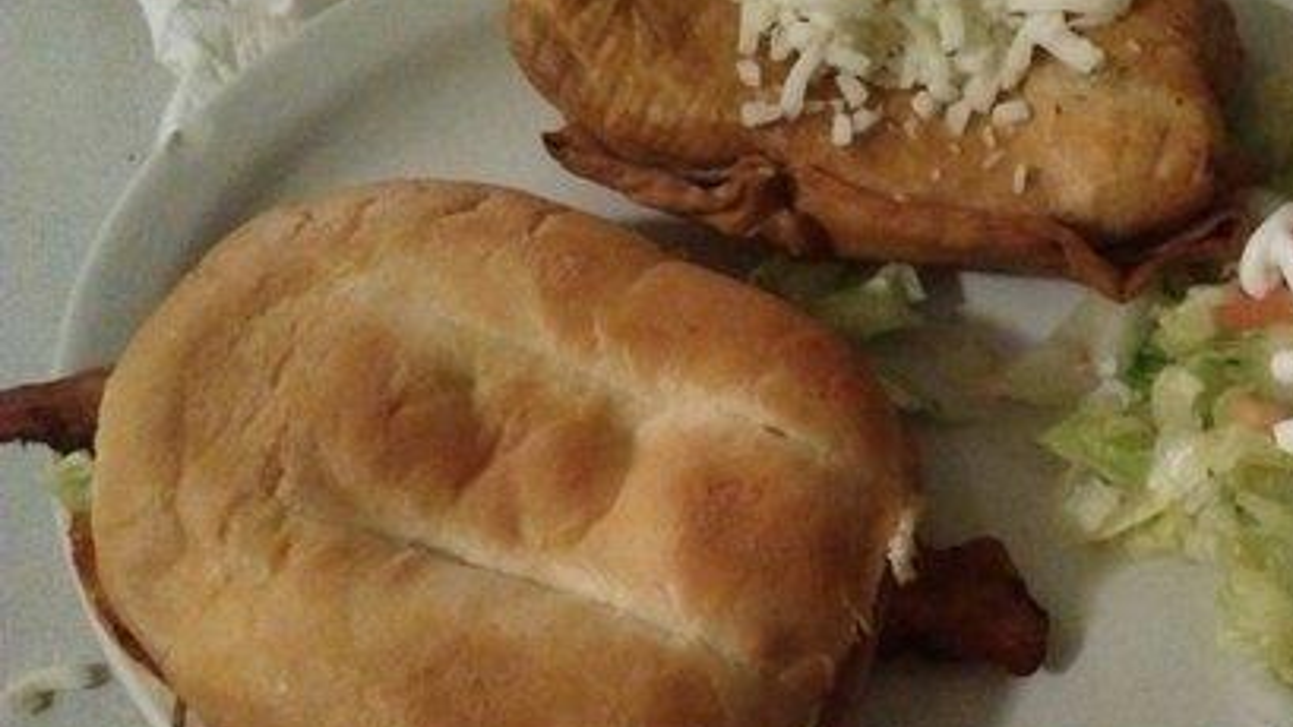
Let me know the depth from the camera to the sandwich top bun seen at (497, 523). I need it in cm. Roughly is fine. Its depth is about 44 centimeters.
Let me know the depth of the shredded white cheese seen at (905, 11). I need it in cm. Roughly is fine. Its depth is about 50 centimeters.
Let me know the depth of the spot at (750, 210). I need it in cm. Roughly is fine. Its depth is about 49 centimeters.
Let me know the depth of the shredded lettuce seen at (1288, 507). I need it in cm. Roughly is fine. Its depth is about 47 centimeters.
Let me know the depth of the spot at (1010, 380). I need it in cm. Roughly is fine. Its depth is about 49 centimeters.
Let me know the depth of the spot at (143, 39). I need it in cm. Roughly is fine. Its depth is about 56 centimeters.
